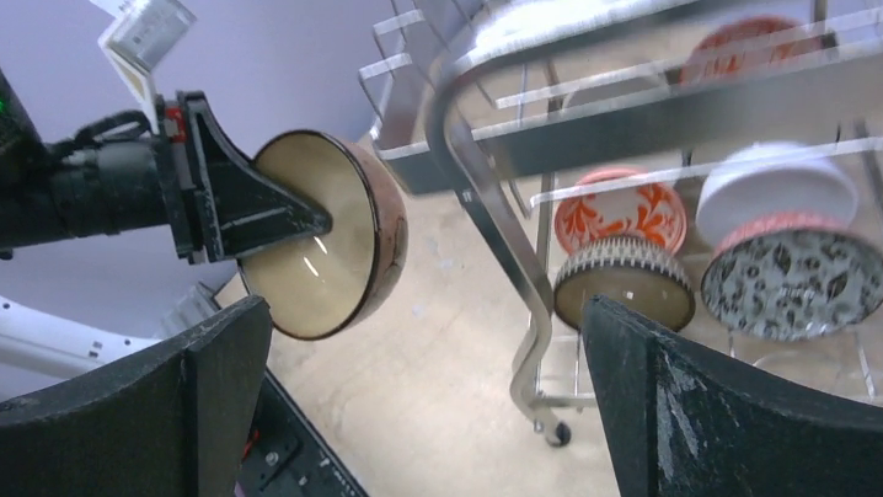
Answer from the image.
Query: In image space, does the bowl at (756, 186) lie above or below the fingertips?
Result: Above.
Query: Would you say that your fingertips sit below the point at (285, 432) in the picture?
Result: No.
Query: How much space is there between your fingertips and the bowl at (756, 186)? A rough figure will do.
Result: Roughly 35 cm.
